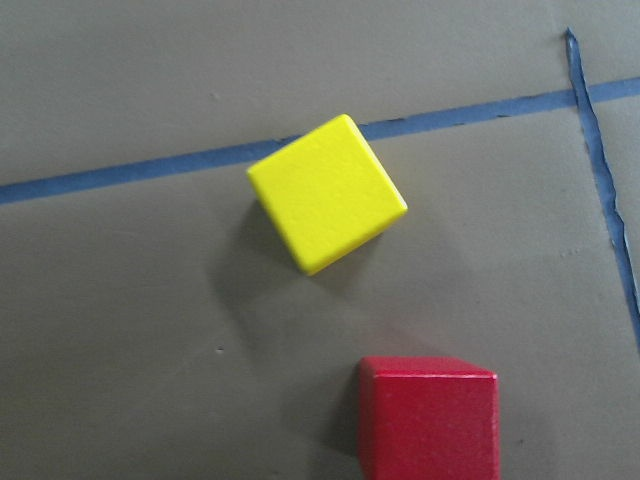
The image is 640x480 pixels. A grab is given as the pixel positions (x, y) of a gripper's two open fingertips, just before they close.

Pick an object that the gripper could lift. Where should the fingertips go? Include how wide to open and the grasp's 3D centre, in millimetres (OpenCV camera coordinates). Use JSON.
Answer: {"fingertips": [[254, 245], [388, 166]], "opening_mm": 74, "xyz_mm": [1, -17, 219]}

